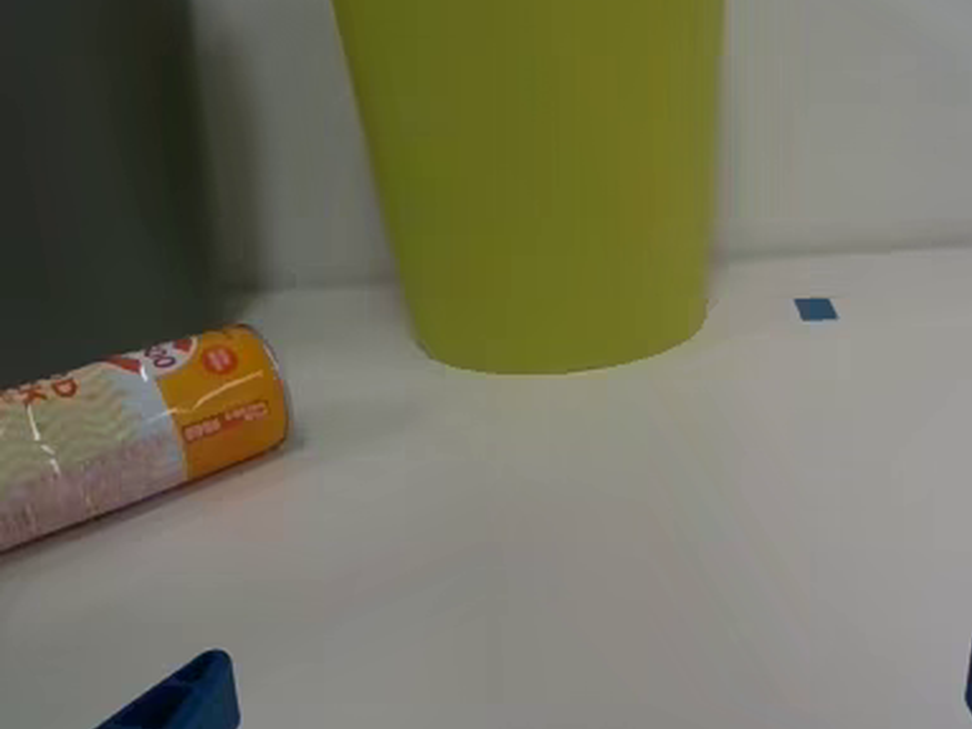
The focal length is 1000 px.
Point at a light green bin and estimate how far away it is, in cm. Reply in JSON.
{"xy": [537, 67], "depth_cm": 40.8}
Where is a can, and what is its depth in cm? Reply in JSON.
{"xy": [127, 426], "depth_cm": 35.3}
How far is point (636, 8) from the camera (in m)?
0.41
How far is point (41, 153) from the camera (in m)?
0.43
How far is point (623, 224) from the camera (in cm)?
44.8
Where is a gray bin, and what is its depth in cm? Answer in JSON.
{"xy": [102, 173], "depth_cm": 45.6}
